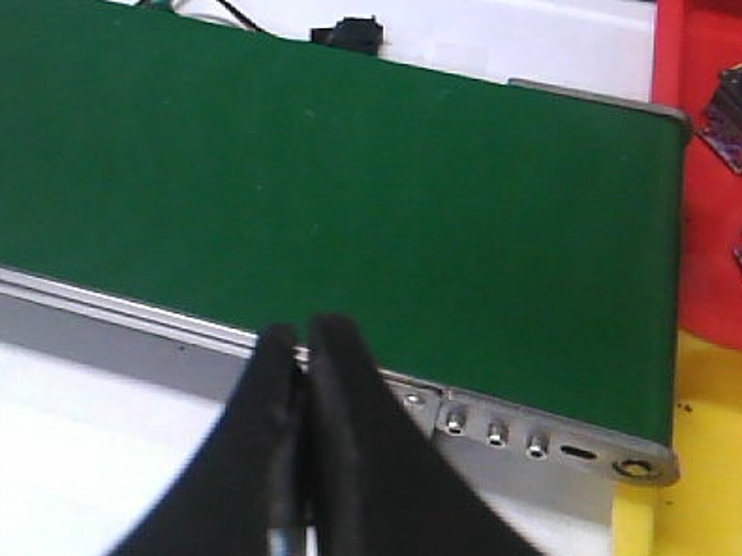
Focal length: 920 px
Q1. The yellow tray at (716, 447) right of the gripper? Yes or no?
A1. Yes.

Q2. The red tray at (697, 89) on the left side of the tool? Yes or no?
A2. No.

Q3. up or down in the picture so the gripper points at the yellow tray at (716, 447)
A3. Needs to go down.

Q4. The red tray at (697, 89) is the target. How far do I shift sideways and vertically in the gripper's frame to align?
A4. Shift 21.0 centimetres to the right and 7.8 centimetres down.

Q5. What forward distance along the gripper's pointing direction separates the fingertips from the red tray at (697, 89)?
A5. Estimated 38.2 centimetres.

